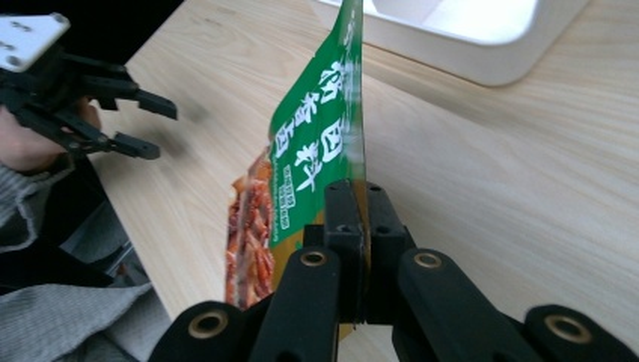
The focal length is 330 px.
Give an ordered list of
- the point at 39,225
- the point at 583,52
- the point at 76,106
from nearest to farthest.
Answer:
the point at 583,52, the point at 76,106, the point at 39,225

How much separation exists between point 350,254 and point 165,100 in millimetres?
320

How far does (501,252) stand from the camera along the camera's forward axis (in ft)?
0.61

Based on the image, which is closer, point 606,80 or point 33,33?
point 606,80

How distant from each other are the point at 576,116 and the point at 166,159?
1.245 ft

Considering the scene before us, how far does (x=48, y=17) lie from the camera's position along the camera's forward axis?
0.944 feet

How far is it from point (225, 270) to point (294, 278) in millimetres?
211

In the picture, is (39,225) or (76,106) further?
(39,225)

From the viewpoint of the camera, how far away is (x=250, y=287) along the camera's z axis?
0.769 feet

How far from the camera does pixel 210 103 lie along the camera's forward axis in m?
0.39

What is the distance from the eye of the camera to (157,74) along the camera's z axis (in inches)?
18.93

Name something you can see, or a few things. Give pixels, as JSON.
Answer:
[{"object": "bag", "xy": [312, 162]}]

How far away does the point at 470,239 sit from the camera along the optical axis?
0.20 m

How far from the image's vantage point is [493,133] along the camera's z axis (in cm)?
21.9

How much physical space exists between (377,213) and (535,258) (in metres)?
0.14

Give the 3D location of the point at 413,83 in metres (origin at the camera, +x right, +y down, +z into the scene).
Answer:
(0.078, -0.080, 0.266)

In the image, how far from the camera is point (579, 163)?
7.45 inches

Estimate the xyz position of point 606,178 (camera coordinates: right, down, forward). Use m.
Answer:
(0.160, -0.002, 0.180)
